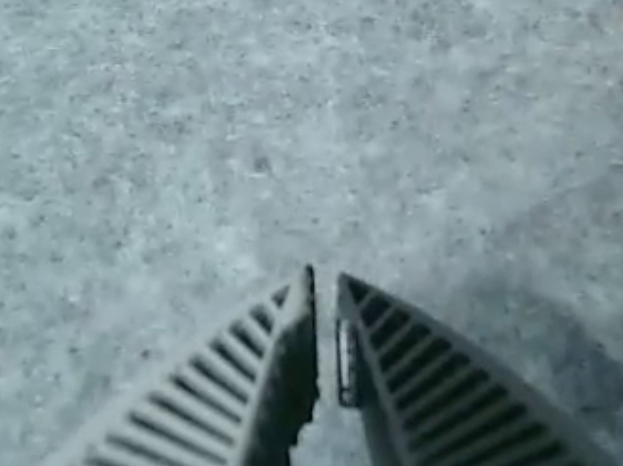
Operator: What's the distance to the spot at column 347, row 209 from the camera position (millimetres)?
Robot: 199
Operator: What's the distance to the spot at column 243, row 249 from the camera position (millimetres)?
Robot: 198
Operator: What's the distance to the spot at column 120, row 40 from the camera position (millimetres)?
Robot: 229
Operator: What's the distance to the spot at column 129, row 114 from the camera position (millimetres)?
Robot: 218
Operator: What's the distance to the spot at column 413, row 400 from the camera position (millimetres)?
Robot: 103
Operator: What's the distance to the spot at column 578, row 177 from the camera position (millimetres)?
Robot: 195
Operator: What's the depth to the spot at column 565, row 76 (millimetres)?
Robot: 207
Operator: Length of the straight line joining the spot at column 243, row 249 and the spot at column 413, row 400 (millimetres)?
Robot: 100
